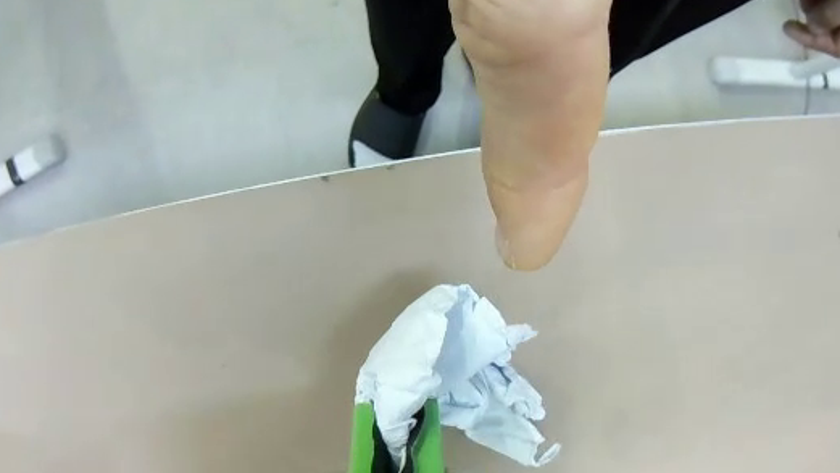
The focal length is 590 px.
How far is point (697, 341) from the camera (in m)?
0.173
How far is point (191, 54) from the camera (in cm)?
102.5
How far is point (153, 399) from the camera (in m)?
0.174
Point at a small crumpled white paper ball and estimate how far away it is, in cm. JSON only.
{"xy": [453, 368], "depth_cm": 15.0}
